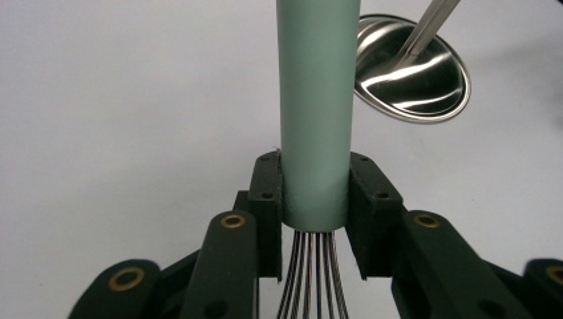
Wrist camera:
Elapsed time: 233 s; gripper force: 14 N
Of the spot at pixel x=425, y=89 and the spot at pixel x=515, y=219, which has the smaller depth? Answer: spot at pixel x=515, y=219
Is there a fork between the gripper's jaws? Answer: No, there isn't.
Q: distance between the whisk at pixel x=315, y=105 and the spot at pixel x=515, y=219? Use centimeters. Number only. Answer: 25.0
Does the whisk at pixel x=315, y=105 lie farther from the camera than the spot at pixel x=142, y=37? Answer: Nope
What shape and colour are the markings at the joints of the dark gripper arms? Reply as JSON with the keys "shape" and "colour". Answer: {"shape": "ring", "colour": "brass"}
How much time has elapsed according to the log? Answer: The elapsed time is 233 s.
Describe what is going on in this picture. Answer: A dark gripper is holding a whisk by its pale green handle, with the metal wires pointing toward the bottom of the view. A shiny metal utensil with a rounded head lies on the plain, pale surface at the upper right.
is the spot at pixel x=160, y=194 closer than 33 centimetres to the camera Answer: Yep
